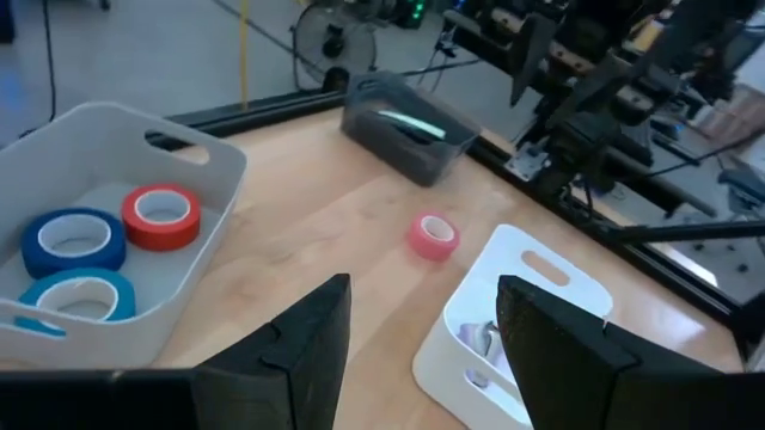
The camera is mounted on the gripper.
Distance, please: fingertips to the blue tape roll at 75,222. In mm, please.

Approximately 310 millimetres.

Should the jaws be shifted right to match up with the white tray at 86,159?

no

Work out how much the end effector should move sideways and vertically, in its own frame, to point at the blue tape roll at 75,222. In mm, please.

Move 249 millimetres left and 48 millimetres down.

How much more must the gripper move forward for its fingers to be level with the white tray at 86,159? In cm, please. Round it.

23 centimetres.

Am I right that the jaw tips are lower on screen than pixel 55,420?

No.

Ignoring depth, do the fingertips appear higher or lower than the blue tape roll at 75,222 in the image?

In the image, the fingertips appear lower than the blue tape roll at 75,222.

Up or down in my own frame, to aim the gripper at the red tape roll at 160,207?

You'd move down.

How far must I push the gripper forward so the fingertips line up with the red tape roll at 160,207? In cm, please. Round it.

About 23 centimetres.

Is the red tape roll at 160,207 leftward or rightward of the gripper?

Left for the red tape roll at 160,207.

